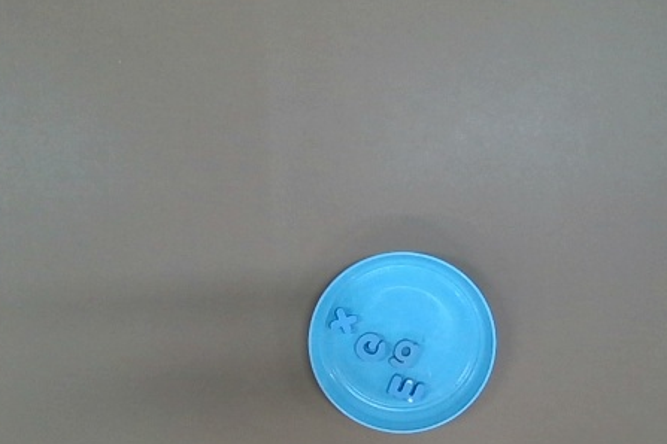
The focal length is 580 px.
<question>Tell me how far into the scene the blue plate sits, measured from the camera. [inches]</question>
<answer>24.8 in</answer>
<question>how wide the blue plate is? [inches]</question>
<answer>7.8 in</answer>
